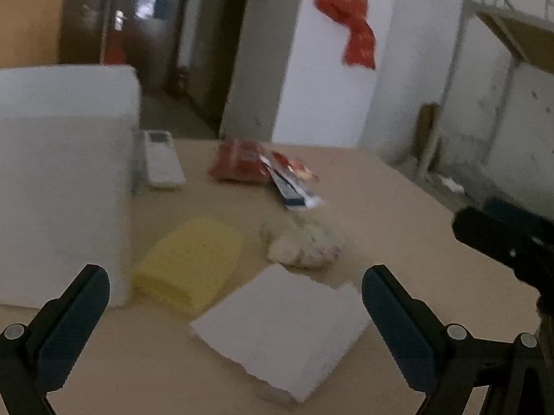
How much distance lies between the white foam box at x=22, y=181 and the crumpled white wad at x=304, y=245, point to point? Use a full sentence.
The Euclidean distance from the white foam box to the crumpled white wad measures 0.252 m.
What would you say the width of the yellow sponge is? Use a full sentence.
The real-world width of the yellow sponge is close to 0.067 m.
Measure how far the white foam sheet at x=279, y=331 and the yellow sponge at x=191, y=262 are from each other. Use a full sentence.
The vector from the white foam sheet to the yellow sponge has a length of 0.090 m.
